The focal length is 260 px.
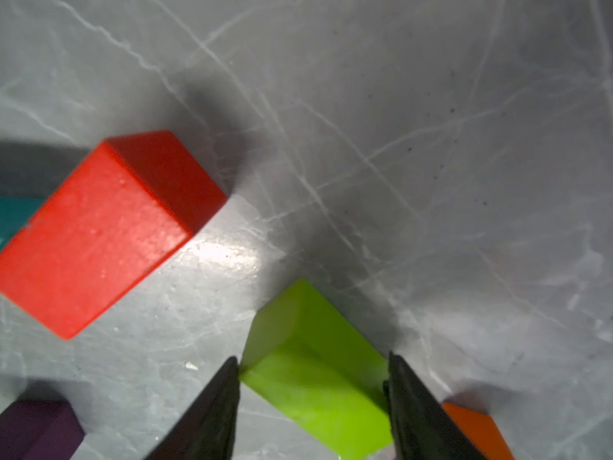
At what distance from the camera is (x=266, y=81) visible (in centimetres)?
8.2

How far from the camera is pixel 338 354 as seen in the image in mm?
93

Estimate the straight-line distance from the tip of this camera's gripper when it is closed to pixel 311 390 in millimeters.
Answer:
8

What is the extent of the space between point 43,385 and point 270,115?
0.175 meters

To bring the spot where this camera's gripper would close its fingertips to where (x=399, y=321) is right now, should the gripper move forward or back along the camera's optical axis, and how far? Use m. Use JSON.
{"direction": "forward", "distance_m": 0.021}

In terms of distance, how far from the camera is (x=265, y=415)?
14.1cm

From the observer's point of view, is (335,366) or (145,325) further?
(145,325)

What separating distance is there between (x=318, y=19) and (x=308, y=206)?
2.14 inches

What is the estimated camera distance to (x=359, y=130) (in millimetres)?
87

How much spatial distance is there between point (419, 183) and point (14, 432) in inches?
8.49

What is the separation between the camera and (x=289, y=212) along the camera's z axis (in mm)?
98

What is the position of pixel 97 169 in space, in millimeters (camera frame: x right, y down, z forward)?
(-51, -14, 62)

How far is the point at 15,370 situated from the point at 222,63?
17.5 centimetres

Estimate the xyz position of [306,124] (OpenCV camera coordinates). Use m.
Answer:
(0.000, -0.033, 0.086)

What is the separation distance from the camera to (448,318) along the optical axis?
0.116m

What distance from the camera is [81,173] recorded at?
6.2 centimetres

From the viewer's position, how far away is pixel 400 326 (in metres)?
0.118

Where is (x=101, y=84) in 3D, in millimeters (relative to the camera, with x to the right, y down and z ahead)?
(-67, -44, 82)

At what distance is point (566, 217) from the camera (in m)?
0.099

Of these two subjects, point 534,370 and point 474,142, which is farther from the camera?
point 534,370

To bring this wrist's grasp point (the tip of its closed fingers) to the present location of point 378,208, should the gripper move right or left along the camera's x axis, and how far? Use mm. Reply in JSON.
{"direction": "right", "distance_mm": 28}

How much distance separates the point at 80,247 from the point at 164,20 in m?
0.066

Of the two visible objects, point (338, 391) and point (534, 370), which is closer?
point (338, 391)

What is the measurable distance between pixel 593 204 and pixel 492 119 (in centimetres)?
5.3

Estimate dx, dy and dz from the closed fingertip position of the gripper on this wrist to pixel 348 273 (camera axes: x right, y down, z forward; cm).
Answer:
(1.9, -3.3, 1.2)
